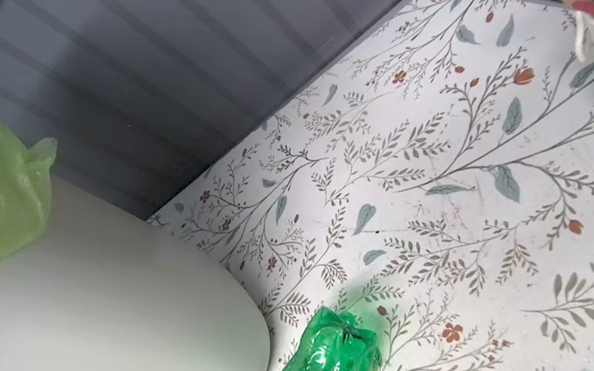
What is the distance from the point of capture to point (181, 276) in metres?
0.368

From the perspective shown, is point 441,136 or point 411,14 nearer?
point 441,136

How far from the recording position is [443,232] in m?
0.344

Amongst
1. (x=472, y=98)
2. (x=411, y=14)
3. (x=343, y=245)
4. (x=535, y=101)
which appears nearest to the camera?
(x=535, y=101)

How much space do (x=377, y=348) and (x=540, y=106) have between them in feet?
0.710

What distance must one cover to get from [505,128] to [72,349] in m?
0.338

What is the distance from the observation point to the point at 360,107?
47.3 cm

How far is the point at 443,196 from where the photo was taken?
35.8 centimetres

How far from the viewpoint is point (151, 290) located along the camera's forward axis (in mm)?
330

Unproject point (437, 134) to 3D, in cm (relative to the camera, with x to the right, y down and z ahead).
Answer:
(12.6, -4.2, 38.9)

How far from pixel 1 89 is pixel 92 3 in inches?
6.05

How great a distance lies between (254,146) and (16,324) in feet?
1.185

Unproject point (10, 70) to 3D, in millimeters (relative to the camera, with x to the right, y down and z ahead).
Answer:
(-310, -114, 534)

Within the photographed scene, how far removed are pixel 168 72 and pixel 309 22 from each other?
0.578 feet

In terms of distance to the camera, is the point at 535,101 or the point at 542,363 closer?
the point at 542,363

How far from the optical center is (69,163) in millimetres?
636

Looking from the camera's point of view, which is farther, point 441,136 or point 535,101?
point 441,136

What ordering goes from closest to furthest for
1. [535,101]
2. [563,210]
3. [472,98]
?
[563,210] < [535,101] < [472,98]

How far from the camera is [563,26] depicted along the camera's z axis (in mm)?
348

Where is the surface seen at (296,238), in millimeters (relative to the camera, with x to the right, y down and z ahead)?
(0, 53, 458)

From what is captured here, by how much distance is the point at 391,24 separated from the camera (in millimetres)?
495

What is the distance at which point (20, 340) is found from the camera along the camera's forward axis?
0.253 m

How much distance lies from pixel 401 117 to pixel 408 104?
0.014 metres
